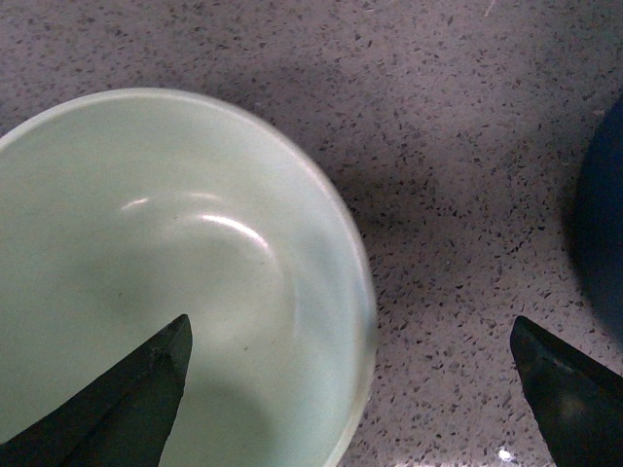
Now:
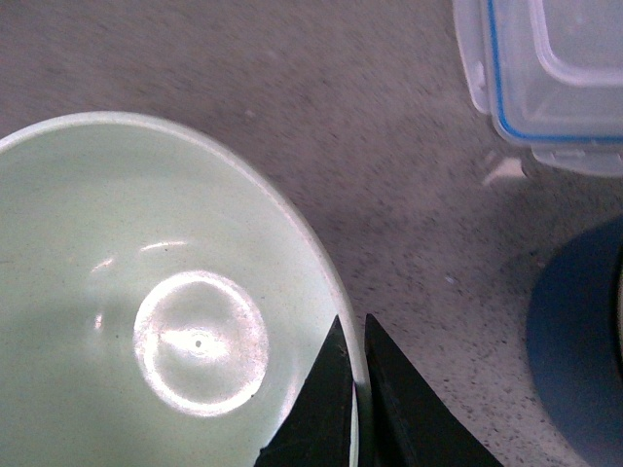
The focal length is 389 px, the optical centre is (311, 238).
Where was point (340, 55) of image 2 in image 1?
out of view
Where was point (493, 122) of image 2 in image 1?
out of view
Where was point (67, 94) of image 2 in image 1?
out of view
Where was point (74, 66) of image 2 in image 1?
out of view
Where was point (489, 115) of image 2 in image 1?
out of view
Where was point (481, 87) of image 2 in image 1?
out of view
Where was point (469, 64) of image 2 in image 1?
out of view
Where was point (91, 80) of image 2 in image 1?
out of view
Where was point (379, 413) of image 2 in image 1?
on the gripper
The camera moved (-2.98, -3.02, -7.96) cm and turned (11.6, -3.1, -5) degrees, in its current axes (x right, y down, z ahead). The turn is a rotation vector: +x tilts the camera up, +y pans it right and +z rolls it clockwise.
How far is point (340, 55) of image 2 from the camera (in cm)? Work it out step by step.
In image 1: out of view, so can't triangulate
Depth ≈ 29.0 cm
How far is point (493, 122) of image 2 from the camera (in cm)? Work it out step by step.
In image 1: out of view, so can't triangulate
Depth ≈ 26.4 cm
